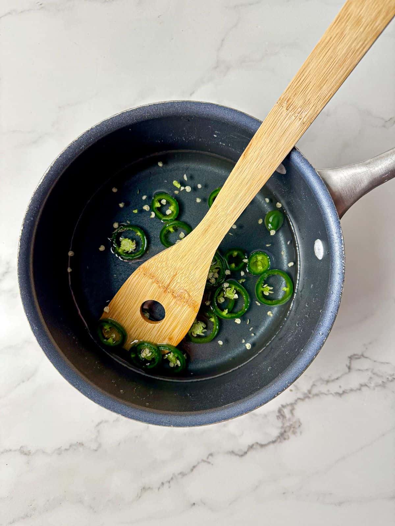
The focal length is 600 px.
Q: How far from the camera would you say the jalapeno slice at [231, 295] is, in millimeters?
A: About 403 millimeters from the camera.
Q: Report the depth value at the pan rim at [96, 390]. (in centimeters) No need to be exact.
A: Looks like 35 centimeters.
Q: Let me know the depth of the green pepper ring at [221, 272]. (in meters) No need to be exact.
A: The camera is 0.40 meters from the green pepper ring at [221, 272].
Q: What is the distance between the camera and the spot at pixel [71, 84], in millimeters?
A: Around 413 millimeters.
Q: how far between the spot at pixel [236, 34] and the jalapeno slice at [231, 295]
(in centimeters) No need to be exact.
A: Looks like 18 centimeters.
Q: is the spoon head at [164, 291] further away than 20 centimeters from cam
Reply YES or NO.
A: YES.
